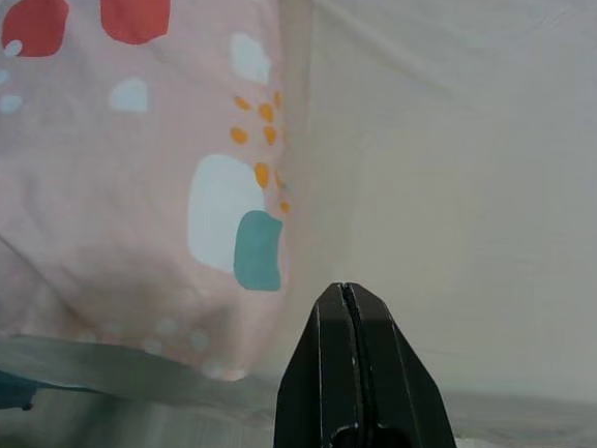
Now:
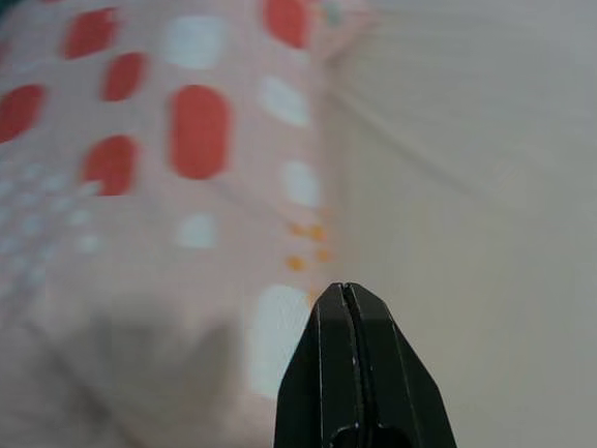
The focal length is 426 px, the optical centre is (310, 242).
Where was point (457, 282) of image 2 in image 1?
[418, 176]
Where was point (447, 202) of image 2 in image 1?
[413, 98]
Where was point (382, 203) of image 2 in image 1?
[345, 98]
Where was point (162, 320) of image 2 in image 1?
[95, 183]
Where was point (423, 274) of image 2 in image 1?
[384, 168]
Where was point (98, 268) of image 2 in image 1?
[24, 130]
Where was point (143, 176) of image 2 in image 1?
[73, 37]
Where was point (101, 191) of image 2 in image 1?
[26, 52]
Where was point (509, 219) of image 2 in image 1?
[475, 116]
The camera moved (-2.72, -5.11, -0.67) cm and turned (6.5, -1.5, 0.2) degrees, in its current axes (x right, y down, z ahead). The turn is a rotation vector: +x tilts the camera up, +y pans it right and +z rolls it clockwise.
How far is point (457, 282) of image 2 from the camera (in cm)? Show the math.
Match in image 1: (418, 176)
Lens distortion: small
Corrected for the turn = (418, 176) rotated by (-6.5, 1.5, -0.2) degrees = (429, 224)
Shift in y = 224 - 282 = -58 px
Pixels from centre = 224 - 242 = -18 px
Depth = (focal length * move down - pixels from centre * move ahead) / shift = (426 * (-5.11) - (-18) * (-0.67)) / (-58) = (-2176.86 - 12.06) / (-58) = -2188.92 / (-58) = 37.7 cm
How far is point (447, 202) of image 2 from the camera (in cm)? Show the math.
Match in image 1: (413, 98)
Lens distortion: small
Corrected for the turn = (413, 98) rotated by (-6.5, 1.5, -0.2) degrees = (421, 149)
Shift in y = 149 - 202 = -53 px
Pixels from centre = 149 - 242 = -93 px
Depth = (focal length * move down - pixels from centre * move ahead) / shift = (426 * (-5.11) - (-93) * (-0.67)) / (-53) = (-2176.86 - 62.31) / (-53) = -2239.17 / (-53) = 42.2 cm
